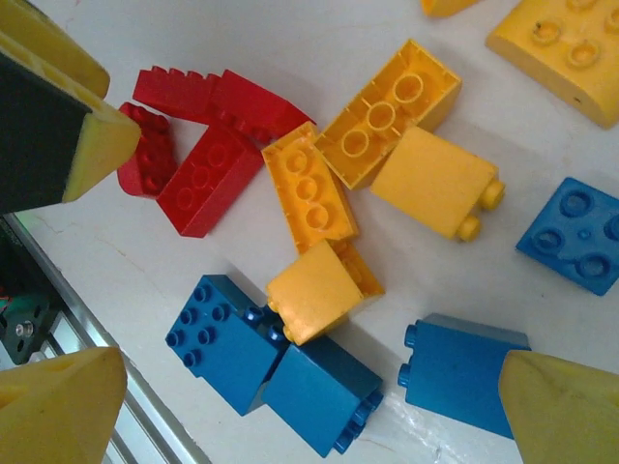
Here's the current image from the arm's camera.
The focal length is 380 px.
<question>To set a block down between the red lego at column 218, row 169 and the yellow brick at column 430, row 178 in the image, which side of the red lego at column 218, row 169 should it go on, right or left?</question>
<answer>right</answer>
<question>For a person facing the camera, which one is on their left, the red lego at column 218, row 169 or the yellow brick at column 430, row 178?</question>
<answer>the yellow brick</answer>
